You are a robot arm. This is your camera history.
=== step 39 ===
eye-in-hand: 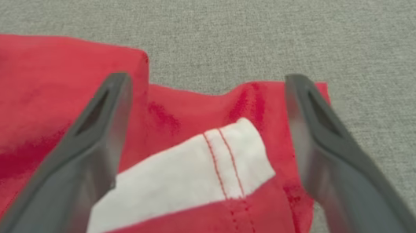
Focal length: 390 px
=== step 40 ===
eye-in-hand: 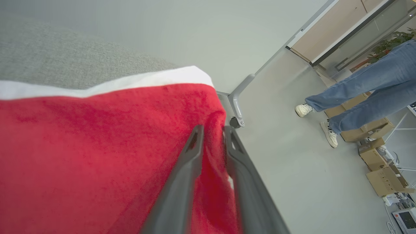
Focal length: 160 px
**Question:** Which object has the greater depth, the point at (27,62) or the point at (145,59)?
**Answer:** point at (145,59)

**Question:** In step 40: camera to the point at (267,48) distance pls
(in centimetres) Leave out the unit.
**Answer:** 67.8

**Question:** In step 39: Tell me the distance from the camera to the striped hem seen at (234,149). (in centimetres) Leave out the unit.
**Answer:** 12.8

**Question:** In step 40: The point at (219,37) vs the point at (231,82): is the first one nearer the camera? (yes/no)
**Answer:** Yes.

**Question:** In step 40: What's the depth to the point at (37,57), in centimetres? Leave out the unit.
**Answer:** 15.3

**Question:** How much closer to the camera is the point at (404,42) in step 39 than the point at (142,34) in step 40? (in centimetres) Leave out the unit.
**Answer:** 26.2

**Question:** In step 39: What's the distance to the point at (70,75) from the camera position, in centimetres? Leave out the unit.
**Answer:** 15.6

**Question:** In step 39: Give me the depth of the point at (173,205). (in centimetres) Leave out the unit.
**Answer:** 12.5

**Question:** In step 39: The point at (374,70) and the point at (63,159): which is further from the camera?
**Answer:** point at (374,70)

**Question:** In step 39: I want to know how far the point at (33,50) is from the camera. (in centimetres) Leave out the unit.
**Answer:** 16.0

